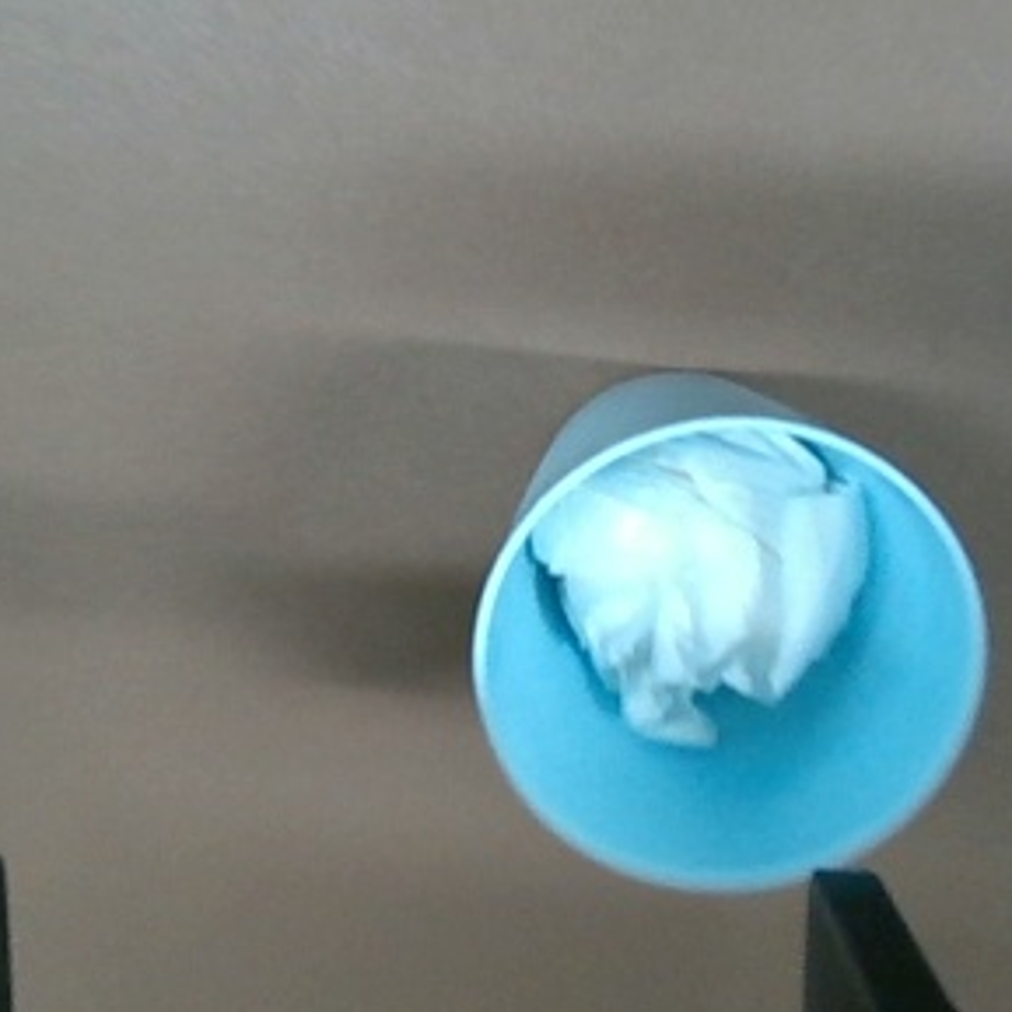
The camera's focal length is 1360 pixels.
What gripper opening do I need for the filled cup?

Approximately 9.2 cm.

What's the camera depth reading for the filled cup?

Approximately 24.8 cm.

